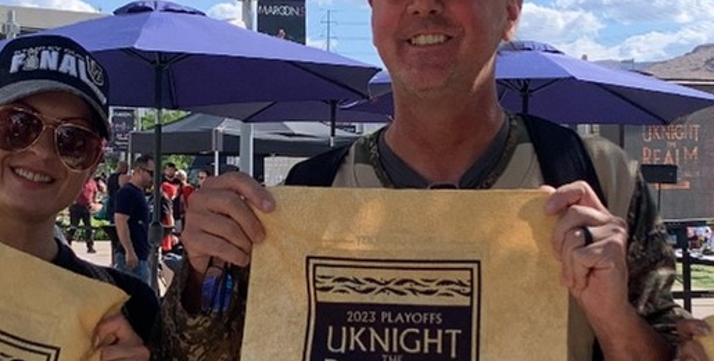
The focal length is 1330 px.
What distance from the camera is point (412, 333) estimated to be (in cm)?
220

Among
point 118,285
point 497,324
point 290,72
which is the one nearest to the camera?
point 497,324

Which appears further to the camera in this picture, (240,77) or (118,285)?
(240,77)

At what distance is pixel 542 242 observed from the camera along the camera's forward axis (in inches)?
84.3

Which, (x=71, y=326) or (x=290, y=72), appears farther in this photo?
(x=290, y=72)

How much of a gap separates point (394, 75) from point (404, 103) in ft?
0.18

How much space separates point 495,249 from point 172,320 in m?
0.59

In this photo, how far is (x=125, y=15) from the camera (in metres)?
9.45

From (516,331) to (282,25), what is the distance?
1295cm

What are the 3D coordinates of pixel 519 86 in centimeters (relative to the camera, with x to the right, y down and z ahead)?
(153, -89, 1251)

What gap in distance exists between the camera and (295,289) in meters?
2.25

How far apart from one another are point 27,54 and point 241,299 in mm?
622

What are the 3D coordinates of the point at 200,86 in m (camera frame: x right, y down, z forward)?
(-1.22, -0.73, 10.70)

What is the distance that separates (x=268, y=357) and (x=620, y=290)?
59 centimetres

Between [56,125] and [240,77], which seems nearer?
[56,125]

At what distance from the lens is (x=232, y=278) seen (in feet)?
7.62

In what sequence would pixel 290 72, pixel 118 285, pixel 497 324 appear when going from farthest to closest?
pixel 290 72, pixel 118 285, pixel 497 324

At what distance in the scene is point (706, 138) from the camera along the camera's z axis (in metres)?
18.8

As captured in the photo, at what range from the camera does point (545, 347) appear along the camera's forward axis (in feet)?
7.01

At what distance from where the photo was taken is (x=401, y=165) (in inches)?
95.0

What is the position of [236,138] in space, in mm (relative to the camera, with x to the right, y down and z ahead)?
(-1754, -614, 19955)

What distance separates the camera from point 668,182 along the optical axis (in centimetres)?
1607

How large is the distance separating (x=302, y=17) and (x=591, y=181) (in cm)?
1269
